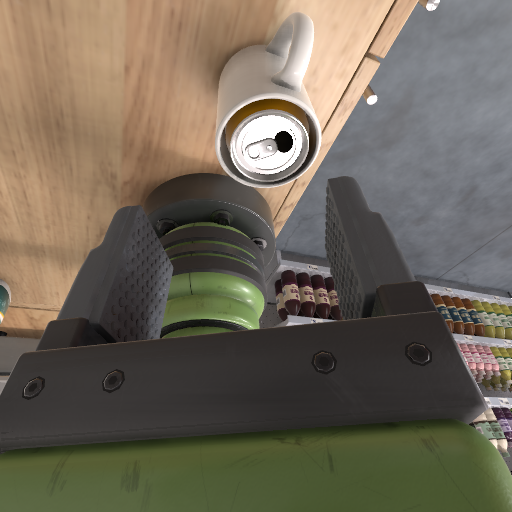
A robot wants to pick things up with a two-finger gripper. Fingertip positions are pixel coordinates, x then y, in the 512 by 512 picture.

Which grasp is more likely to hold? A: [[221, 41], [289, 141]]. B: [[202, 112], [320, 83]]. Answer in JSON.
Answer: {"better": "B", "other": "finger_hits_object"}

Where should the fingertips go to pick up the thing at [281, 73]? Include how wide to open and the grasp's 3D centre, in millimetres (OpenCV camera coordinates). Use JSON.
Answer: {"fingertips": [[208, 118], [323, 112]], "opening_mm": 90, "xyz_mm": [8, -110, 245]}

